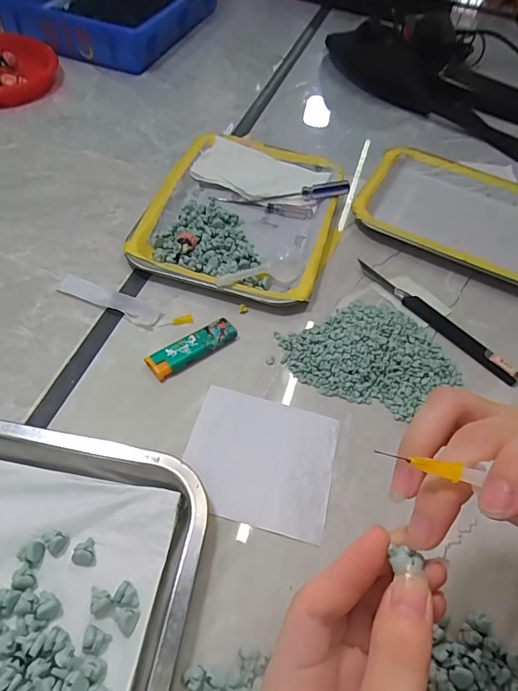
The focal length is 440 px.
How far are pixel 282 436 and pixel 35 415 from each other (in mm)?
189

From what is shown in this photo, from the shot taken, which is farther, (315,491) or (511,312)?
(511,312)

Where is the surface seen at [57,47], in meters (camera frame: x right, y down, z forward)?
(-0.332, -0.491, 0.727)

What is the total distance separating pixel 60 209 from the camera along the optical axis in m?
0.484

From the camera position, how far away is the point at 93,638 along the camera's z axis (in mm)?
243

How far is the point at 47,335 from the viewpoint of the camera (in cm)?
37.8

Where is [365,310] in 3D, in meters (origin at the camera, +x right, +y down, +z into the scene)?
(0.100, -0.033, 0.416)

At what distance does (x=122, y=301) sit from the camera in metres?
0.400

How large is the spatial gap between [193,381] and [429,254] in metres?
0.297

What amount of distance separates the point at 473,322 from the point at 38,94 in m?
0.673

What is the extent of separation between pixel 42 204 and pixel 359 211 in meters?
0.352

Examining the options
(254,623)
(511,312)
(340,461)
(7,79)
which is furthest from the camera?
(7,79)

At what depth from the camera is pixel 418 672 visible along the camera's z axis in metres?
0.142

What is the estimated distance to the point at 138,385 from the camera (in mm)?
356

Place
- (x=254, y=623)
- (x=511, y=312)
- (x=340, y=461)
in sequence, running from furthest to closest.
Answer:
1. (x=511, y=312)
2. (x=340, y=461)
3. (x=254, y=623)

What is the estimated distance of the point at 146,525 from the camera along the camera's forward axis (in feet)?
0.933

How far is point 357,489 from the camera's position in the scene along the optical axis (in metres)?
0.321

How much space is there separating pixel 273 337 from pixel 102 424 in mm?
161

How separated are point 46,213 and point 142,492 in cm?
33.9

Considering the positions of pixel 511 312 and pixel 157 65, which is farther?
pixel 157 65

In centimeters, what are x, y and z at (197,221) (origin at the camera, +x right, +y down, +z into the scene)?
(-6.7, -13.4, 47.8)

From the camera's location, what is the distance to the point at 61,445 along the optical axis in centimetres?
30.5

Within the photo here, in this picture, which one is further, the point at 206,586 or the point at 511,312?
the point at 511,312
